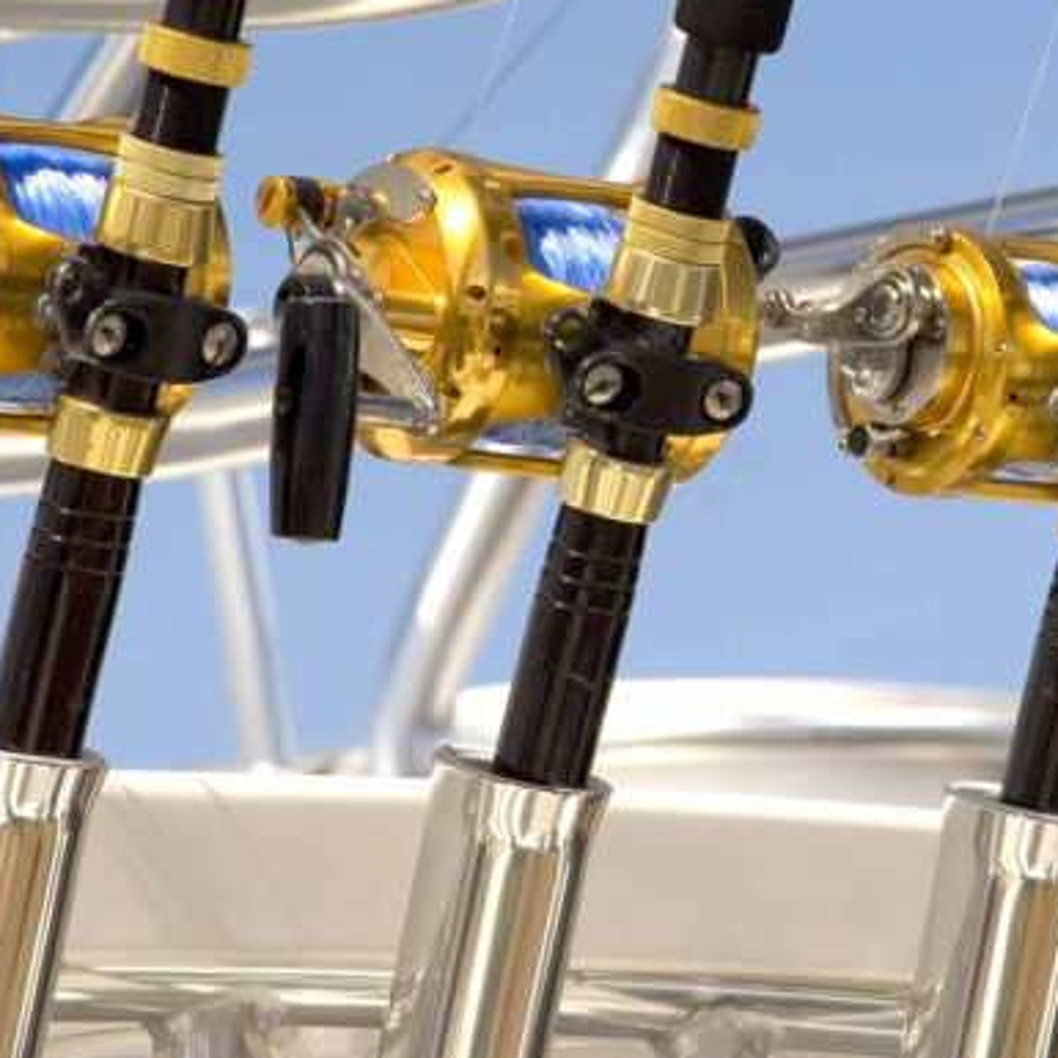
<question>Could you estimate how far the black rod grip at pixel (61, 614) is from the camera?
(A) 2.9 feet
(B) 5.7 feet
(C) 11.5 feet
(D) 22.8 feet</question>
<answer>B</answer>
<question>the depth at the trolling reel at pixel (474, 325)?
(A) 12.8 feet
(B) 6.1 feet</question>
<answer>B</answer>
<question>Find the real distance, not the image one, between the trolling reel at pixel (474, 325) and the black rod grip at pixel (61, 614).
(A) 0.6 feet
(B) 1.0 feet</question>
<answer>A</answer>
